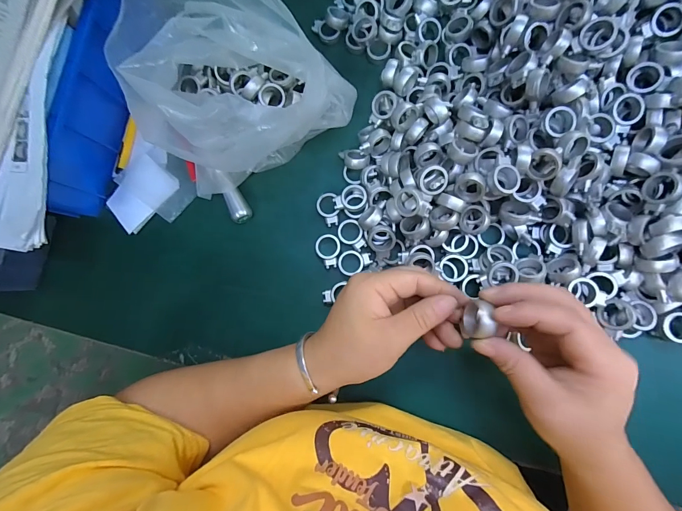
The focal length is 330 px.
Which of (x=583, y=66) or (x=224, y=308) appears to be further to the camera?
(x=224, y=308)

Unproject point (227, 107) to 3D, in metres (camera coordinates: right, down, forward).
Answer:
(-0.097, -0.127, 0.282)

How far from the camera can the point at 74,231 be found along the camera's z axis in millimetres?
387

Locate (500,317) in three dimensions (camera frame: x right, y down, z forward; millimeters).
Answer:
(100, 39, 207)

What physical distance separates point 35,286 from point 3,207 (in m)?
0.125

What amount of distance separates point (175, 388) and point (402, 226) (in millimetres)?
234

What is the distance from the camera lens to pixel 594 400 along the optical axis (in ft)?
0.638

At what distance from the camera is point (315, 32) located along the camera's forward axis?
0.365 metres

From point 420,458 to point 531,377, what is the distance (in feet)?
0.292

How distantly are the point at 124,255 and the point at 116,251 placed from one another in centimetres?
1.1

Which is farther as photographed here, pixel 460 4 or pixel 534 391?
pixel 460 4

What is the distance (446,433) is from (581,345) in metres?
0.141

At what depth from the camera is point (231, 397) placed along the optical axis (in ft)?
0.815

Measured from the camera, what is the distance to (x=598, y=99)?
0.283 metres

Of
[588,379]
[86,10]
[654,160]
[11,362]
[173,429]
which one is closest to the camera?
[588,379]

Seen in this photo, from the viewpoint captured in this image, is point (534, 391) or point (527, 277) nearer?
point (534, 391)

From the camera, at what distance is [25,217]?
0.285 metres

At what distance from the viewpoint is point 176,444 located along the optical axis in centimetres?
22.5

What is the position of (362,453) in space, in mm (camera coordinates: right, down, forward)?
(14, 127, 211)

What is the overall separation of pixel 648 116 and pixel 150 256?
0.502 meters

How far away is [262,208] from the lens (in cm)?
35.7

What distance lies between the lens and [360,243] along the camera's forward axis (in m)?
0.332

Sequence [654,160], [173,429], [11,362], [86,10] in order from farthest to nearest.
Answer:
[11,362] → [86,10] → [654,160] → [173,429]
